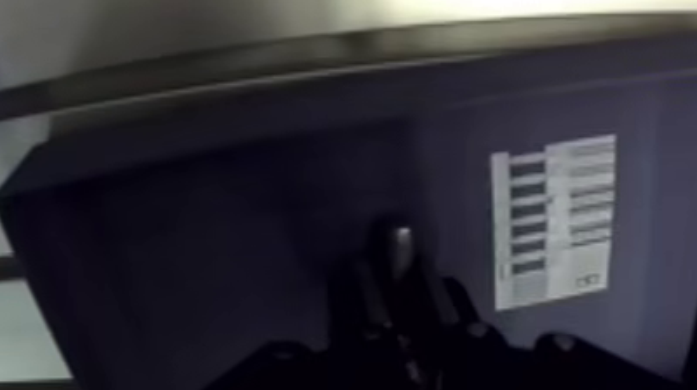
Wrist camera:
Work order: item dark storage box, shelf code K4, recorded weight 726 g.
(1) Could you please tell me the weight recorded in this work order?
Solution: The recorded weight is 726 g.
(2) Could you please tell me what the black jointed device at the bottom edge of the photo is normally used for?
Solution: It is a gripper, which is normally used for grasping and holding objects.
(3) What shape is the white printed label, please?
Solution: The white printed label is rectangular.
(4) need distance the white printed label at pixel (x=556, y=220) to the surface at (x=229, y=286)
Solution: ~92 millimeters.
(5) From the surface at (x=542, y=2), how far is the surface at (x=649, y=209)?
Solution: ~68 millimeters.
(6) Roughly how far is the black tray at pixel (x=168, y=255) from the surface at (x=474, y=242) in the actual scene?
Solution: ~82 millimeters.
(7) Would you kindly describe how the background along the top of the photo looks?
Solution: It is a plain, pale, blurry area with a greyish-brown band running along it.
